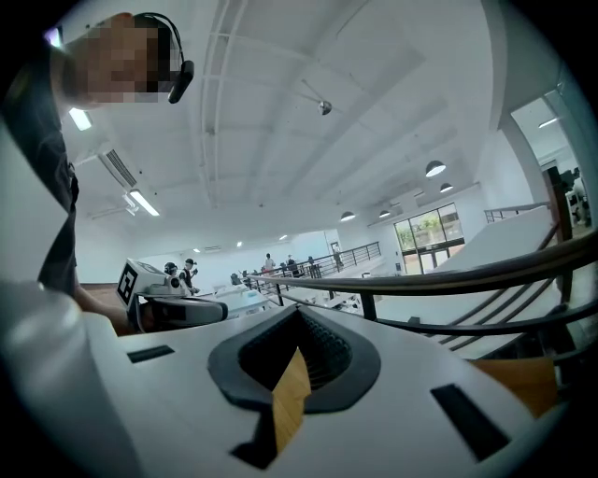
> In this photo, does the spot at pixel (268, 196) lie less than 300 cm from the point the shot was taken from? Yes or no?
No.
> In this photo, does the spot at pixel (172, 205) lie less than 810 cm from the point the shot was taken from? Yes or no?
Yes.
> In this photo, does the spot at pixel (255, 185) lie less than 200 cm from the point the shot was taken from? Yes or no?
No.
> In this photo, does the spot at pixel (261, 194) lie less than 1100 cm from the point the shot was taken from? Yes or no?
Yes.
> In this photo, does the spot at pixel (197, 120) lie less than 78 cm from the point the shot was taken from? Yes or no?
No.
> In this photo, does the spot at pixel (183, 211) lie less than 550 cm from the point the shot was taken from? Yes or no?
Yes.
